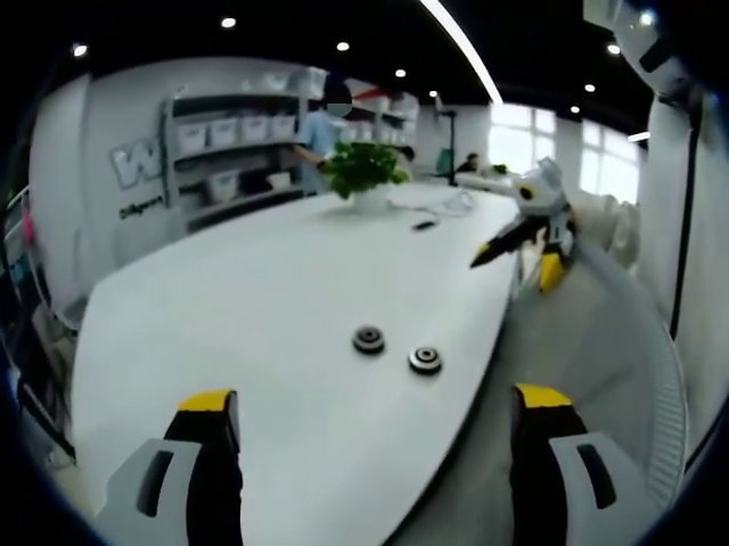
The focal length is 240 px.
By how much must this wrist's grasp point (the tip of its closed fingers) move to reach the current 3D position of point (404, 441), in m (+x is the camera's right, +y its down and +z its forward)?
(0.032, 0.105, 0.087)

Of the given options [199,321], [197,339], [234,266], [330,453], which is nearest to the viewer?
[330,453]

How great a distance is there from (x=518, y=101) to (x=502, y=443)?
5.75 meters

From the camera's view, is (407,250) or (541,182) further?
(407,250)

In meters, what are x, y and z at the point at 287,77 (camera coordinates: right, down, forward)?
(-0.893, -2.185, 1.839)

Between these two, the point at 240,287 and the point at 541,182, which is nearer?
the point at 541,182

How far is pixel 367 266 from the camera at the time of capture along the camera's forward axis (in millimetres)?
545

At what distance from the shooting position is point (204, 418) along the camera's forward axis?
0.07m

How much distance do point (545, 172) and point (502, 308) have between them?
0.817 feet

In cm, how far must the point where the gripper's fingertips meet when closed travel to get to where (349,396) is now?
16.1

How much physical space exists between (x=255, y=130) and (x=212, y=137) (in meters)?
0.43

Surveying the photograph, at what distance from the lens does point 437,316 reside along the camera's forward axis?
0.38 m

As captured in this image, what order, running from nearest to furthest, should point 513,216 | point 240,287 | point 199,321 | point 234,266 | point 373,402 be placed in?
point 373,402 < point 199,321 < point 240,287 < point 234,266 < point 513,216

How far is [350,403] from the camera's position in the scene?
0.25 m

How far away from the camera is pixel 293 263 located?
0.57m

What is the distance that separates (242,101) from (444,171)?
7.065 ft

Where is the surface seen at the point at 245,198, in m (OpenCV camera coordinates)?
(-1.213, -0.787, 2.051)

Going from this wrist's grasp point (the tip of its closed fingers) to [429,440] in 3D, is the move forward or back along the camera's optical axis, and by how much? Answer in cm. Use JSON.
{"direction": "forward", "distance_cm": 8.6}

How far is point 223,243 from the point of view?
29.00 inches

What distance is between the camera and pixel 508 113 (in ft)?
11.66

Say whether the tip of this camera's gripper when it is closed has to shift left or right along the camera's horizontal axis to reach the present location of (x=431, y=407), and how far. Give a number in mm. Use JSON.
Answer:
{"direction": "right", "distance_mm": 65}

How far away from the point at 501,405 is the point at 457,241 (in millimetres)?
541

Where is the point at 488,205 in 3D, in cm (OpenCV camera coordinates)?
(68.5, -42.9, 124.5)

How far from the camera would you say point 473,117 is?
4050 mm

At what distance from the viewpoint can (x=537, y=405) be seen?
74mm

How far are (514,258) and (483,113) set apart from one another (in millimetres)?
5210

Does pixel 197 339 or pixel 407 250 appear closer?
pixel 197 339
